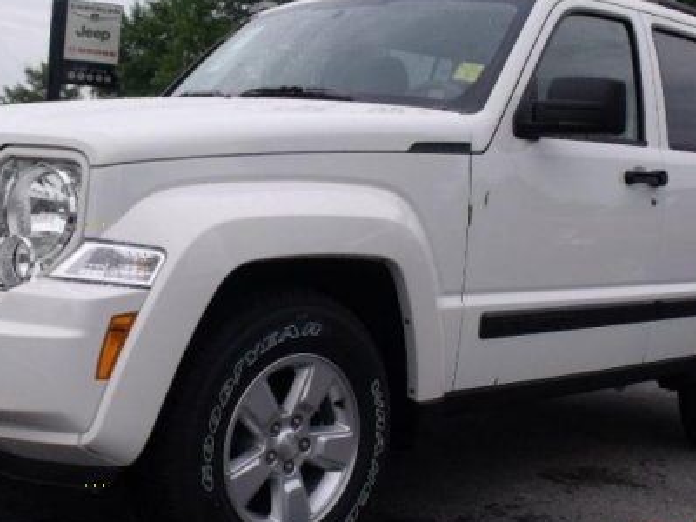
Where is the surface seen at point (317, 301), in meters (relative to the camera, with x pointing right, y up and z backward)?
(-0.09, -0.12, -3.15)

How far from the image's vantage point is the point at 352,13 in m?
4.38

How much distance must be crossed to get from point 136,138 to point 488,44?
160cm

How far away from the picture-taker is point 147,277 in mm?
2704

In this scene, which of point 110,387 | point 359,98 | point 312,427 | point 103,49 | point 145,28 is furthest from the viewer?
point 145,28

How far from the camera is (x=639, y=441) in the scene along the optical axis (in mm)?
5438

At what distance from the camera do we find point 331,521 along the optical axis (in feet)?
10.6

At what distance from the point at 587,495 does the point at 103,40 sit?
20358 mm

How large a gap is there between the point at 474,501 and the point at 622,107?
152 centimetres

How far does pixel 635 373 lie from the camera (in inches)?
178

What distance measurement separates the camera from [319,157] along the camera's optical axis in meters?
3.12

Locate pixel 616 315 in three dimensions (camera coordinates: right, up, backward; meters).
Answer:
(1.01, -0.21, -4.26)

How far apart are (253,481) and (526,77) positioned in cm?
170

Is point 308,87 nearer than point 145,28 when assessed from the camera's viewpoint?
Yes

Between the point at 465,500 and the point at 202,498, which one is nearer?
the point at 202,498

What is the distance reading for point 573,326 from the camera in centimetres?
405

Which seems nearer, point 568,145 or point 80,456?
point 80,456

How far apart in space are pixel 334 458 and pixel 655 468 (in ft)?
7.12

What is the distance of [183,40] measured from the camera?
43717 mm

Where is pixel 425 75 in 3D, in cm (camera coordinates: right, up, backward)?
(26, 64, -389)

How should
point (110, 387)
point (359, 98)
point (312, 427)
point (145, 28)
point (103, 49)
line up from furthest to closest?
1. point (145, 28)
2. point (103, 49)
3. point (359, 98)
4. point (312, 427)
5. point (110, 387)

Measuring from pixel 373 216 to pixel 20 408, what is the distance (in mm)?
1122

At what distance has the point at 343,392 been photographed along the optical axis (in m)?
3.23
